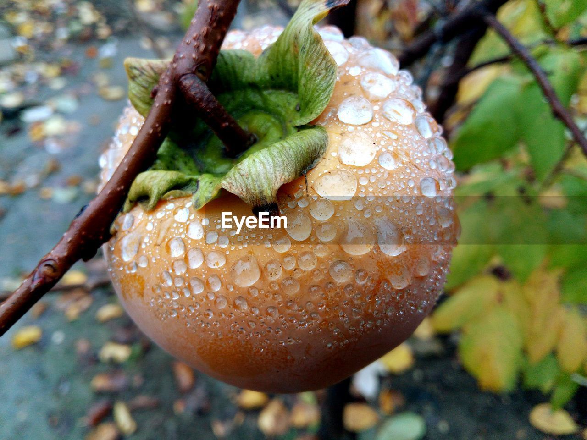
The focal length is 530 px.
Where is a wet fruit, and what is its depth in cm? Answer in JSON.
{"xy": [322, 249], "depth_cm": 10.7}
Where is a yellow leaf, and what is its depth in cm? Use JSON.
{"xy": [493, 349], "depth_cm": 22.9}
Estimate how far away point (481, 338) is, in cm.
23.2
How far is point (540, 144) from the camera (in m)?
0.166
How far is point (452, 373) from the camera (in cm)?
27.6
